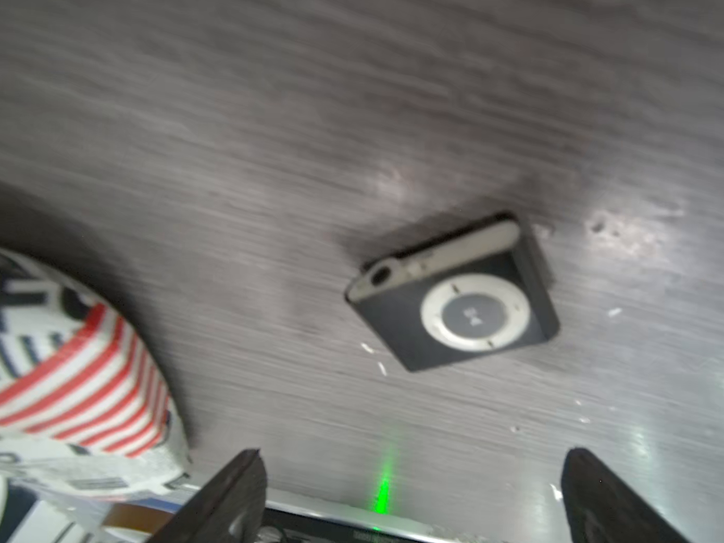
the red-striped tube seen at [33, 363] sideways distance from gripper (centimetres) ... left by 9.4
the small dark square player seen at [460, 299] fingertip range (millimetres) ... 53
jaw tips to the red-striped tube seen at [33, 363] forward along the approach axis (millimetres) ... 6
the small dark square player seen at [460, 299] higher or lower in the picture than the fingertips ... higher
